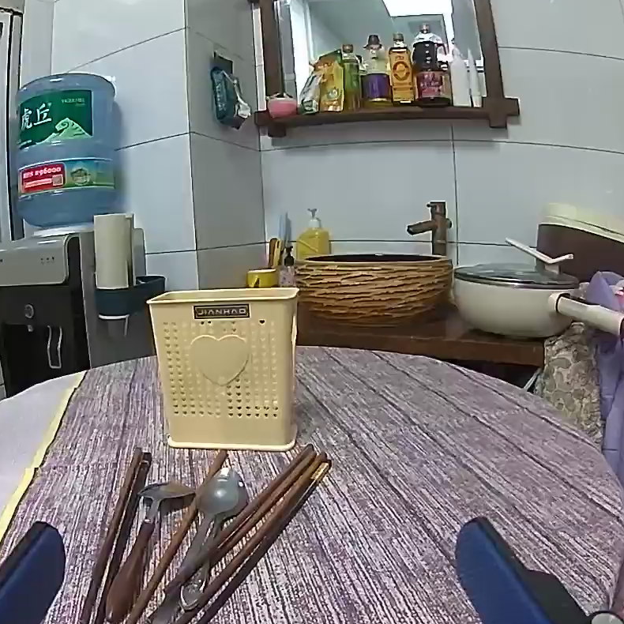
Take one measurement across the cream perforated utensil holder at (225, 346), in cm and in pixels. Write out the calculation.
Actual size ~ 13.4 cm
Edges: (159, 368), (294, 368)
Apparent size = 294 - 159 = 135 px
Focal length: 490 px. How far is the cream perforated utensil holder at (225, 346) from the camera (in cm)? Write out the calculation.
Depth = focal length * actual size / apparent size = 490 * 13.4 / 135 = 48.6 cm
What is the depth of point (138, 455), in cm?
47.9
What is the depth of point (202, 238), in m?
1.179
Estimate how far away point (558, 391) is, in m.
0.821
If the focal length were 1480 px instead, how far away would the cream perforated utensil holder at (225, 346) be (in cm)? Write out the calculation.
Depth = focal length * actual size / apparent size = 1480 * 13.4 / 135 = 146.9 cm
